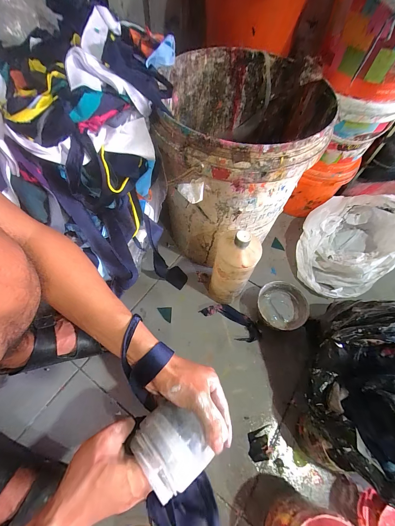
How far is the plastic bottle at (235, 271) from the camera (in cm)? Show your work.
Endpoints: (243, 230), (228, 303)
Physical size ≈ 16.3 cm
Apparent size = √((243 − 228)² + (303 − 230)²) = 75 px
Focal length ≈ 240 px
Distance = focal length × physical size ÷ apparent size = 240 × 16.3 ÷ 75 = 52.2 cm
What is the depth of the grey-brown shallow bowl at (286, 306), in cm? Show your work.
Endpoints: (257, 306), (309, 306)
Physical size ≈ 12.3 cm
Apparent size = 309 − 257 = 52 px
Distance = focal length × physical size ÷ apparent size = 240 × 12.3 ÷ 52 = 56.8 cm
